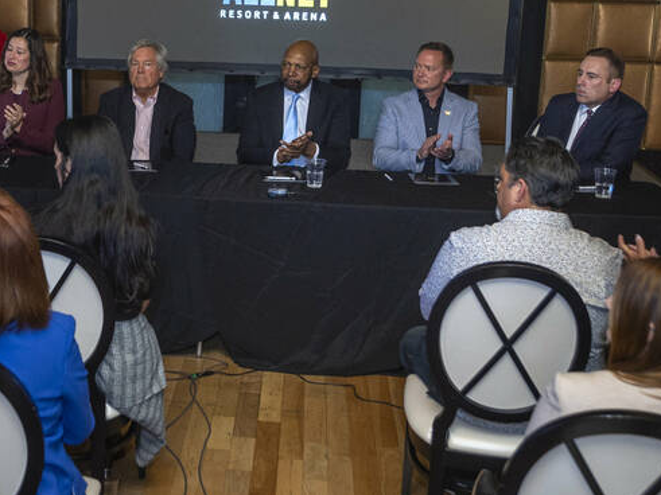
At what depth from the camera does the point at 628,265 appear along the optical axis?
210cm

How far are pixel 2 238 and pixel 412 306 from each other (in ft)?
8.00

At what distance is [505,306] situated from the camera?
110 inches

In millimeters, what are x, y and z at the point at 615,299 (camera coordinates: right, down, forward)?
(527, 96, 2089)

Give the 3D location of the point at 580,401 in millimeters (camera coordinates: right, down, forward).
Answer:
(444, 276, 2000)

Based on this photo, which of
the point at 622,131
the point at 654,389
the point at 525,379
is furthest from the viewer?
the point at 622,131

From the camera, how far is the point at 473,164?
17.4 feet

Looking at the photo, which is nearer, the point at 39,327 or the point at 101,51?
the point at 39,327

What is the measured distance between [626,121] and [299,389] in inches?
80.8

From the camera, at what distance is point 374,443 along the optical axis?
3.87 m

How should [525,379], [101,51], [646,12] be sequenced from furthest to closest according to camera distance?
1. [646,12]
2. [101,51]
3. [525,379]

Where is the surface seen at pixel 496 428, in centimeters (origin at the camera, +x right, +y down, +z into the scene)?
(43, 48, 291)

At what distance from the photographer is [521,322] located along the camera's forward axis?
279cm

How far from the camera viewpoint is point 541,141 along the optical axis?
323cm

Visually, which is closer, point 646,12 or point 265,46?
point 265,46

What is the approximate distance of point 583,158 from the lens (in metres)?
5.19

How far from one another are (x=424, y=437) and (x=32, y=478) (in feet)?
4.04

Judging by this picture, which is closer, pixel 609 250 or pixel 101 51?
pixel 609 250

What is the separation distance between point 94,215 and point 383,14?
4564 mm

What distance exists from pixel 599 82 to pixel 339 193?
143 cm

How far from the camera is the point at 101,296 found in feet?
9.29

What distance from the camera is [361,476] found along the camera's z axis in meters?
3.60

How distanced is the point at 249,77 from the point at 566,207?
4.96m
